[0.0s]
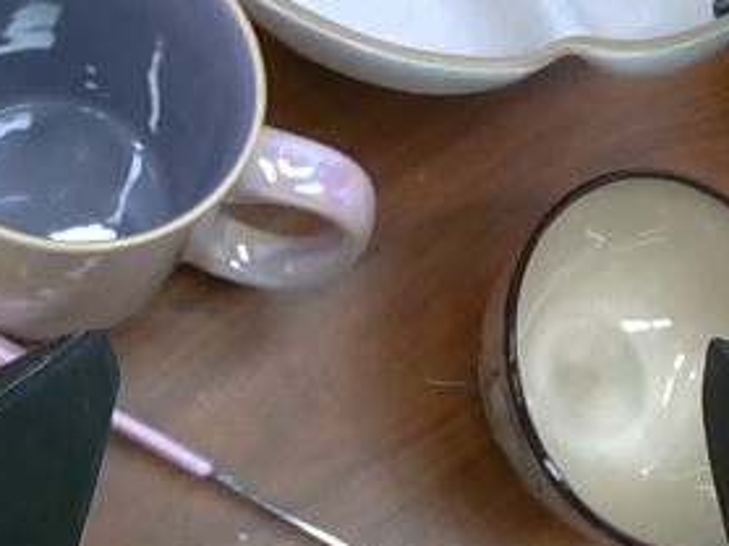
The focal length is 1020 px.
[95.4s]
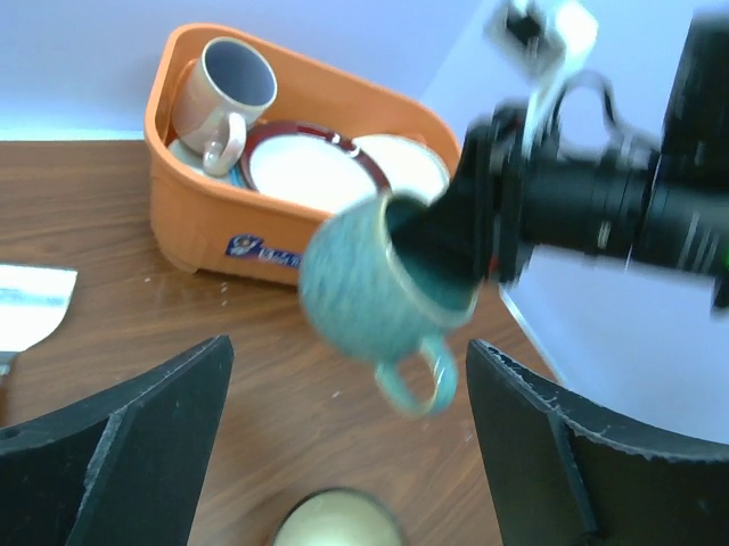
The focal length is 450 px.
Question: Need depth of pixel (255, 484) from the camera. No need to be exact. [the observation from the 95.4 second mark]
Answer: Approximately 42 cm.

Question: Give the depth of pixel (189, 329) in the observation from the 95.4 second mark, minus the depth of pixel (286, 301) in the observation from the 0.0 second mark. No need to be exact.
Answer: 12 cm.

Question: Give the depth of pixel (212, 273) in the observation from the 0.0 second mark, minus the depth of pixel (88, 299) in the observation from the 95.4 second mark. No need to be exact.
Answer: -12 cm.

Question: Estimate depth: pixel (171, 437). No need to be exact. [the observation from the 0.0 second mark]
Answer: Approximately 34 cm.

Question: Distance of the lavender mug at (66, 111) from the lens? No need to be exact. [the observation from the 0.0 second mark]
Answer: Approximately 33 cm.

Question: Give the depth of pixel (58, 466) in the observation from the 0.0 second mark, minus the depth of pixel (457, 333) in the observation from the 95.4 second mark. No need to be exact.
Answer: -52 cm.

